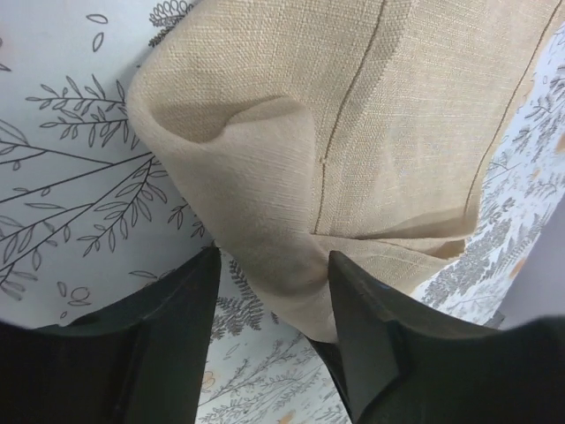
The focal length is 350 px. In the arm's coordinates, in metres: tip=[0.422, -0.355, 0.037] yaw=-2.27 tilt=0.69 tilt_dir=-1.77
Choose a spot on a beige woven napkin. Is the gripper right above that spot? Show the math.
Beige woven napkin: at (316, 127)
Spot straight below the gripper: (272, 257)
Gap right in the image ≈ 0.028 m
Gap up in the image ≈ 0.049 m
Image right, in the arm's axes = (cos(yaw), sin(yaw)) = (cos(-2.27), sin(-2.27)) = (-0.644, -0.765)
Image up, in the arm's axes = (-sin(yaw), cos(yaw)) = (0.765, -0.644)
Move = gap right × image right + gap up × image up = 0.028 × (-0.644, -0.765) + 0.049 × (0.765, -0.644) = (0.019, -0.053) m
New position = tip + move = (0.422, -0.355) + (0.019, -0.053) = (0.441, -0.408) m
Length of the move = √(0.019² + (-0.053)²) = 0.056 m
Lined up (within 0.02 m)? 0.056 ≥ 0.02, so no
